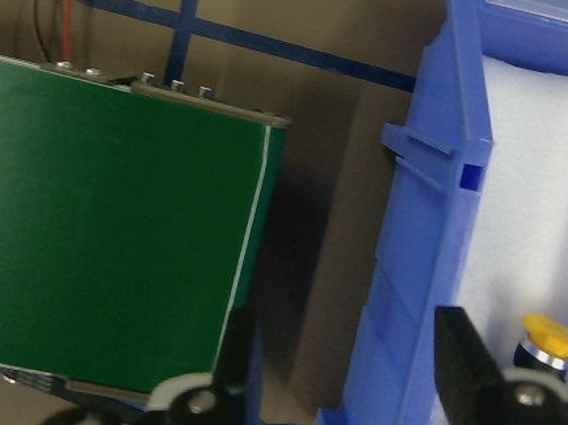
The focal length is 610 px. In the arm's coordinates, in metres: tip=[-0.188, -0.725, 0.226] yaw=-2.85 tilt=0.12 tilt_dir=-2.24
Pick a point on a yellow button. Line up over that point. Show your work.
Yellow button: pixel (551, 337)
Where the gripper would land: (286, 200)
Gap right in the image ≈ 0.146 m
Gap up in the image ≈ -0.076 m
Image right, in the arm's axes = (cos(yaw), sin(yaw)) = (cos(-2.85), sin(-2.85)) = (-0.958, -0.287)
Image up, in the arm's axes = (-sin(yaw), cos(yaw)) = (0.287, -0.958)
Move = gap right × image right + gap up × image up = 0.146 × (-0.958, -0.287) + (-0.076) × (0.287, -0.958) = (-0.162, 0.031) m
Target = tip + move = (-0.188, -0.725) + (-0.162, 0.031) = (-0.350, -0.694) m
Length of the move = √((-0.162)² + 0.031²) = 0.165 m
Lined up to begin with (within 0.02 m)? 0.165 ≥ 0.02, so no
